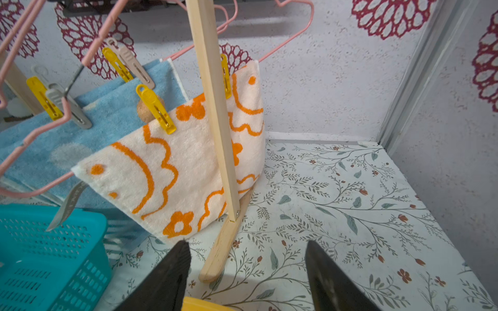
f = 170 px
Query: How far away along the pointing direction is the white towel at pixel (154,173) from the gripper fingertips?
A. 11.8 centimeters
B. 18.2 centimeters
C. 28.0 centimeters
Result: A
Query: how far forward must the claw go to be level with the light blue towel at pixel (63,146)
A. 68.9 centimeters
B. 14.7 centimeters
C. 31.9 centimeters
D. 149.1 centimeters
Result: B
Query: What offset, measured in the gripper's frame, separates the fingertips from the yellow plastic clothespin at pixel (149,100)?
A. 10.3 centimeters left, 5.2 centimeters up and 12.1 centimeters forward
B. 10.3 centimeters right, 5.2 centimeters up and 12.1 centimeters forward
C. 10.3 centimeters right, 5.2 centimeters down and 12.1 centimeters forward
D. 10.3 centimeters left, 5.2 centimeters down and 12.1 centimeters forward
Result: A
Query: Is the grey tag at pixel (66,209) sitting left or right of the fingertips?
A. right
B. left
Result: B
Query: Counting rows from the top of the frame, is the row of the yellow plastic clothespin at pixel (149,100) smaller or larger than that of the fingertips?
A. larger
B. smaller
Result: B
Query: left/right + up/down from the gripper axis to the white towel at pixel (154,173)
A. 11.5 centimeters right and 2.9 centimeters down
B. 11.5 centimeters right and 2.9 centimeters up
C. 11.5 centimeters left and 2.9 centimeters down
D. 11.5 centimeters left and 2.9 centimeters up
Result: C
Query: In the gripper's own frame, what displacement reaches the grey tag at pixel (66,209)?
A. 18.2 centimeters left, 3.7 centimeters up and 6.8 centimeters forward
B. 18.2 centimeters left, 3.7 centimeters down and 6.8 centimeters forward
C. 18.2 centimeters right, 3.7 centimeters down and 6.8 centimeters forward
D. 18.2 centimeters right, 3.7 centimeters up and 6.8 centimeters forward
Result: B
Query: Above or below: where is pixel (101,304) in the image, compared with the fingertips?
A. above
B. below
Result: B
